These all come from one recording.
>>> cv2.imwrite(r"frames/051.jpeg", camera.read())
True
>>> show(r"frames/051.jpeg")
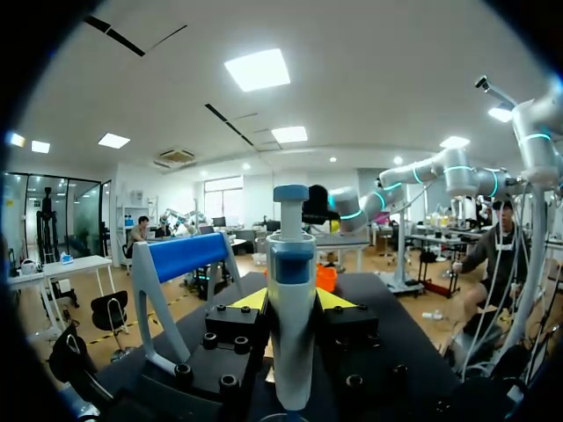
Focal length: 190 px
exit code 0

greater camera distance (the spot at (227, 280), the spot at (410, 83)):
the spot at (227, 280)
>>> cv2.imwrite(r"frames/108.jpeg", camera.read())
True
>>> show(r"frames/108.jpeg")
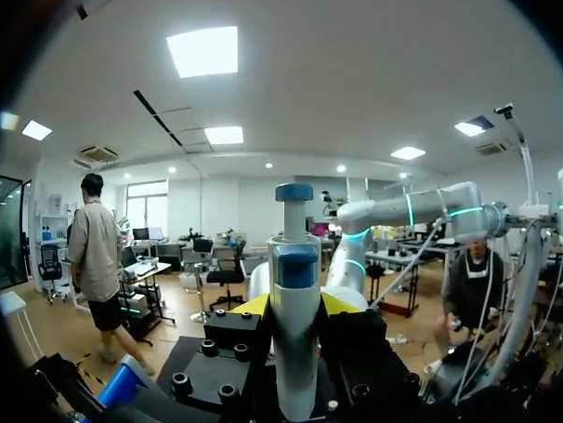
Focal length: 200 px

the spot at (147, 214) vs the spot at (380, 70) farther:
the spot at (147, 214)
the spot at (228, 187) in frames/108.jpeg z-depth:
5.16 m
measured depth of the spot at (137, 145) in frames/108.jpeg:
2.72 m
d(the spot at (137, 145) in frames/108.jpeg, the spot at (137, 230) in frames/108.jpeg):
3.11 m
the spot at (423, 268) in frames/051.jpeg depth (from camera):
2.93 m
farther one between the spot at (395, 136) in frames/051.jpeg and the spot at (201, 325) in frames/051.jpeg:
the spot at (395, 136) in frames/051.jpeg
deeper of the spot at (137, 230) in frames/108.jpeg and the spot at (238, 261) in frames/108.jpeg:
the spot at (137, 230) in frames/108.jpeg
